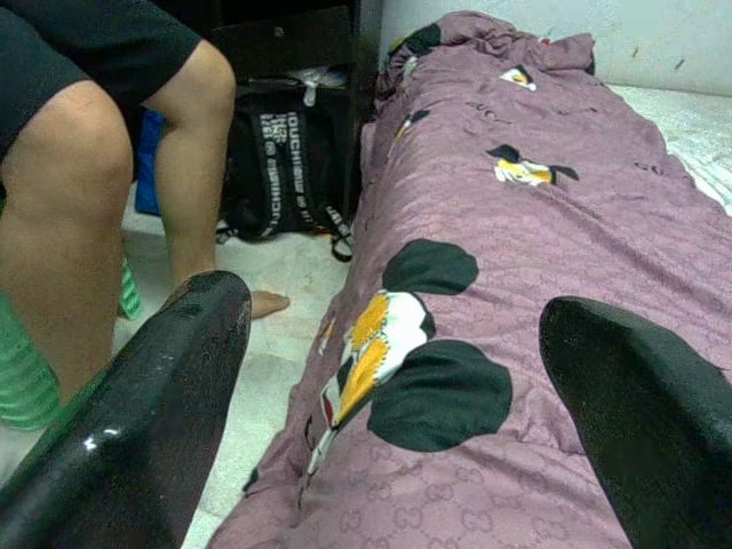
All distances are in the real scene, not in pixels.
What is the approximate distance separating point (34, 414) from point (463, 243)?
0.707 meters

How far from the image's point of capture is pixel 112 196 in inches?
19.20

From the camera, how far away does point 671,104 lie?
1114 mm

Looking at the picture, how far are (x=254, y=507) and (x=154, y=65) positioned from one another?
2.053 ft

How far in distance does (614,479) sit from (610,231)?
1.573 ft

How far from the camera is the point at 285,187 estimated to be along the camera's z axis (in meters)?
1.122

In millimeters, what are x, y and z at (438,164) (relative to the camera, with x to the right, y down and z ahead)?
(100, -152, 656)

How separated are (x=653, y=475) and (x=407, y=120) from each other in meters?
0.860

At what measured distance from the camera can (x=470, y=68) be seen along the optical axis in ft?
3.400

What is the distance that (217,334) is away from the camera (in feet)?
0.266

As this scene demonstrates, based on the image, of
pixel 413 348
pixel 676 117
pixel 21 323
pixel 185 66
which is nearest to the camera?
pixel 413 348

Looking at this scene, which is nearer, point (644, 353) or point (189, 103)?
point (644, 353)

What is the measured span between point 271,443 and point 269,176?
0.620 meters

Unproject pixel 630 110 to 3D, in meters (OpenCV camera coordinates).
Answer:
(0.524, -0.321, 0.920)

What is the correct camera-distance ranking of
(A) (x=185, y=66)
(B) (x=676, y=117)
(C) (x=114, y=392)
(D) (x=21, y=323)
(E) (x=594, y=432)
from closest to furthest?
(C) (x=114, y=392) → (E) (x=594, y=432) → (D) (x=21, y=323) → (A) (x=185, y=66) → (B) (x=676, y=117)

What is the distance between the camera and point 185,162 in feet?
2.498

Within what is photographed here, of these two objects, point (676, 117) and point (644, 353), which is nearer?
point (644, 353)

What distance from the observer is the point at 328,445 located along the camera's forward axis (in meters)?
0.361

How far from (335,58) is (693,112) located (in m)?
0.830

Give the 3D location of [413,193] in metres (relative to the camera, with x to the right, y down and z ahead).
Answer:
(0.057, -0.098, 0.584)

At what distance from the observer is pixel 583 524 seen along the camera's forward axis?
0.752ft

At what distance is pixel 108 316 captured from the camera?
590 mm

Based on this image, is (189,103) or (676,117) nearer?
(189,103)
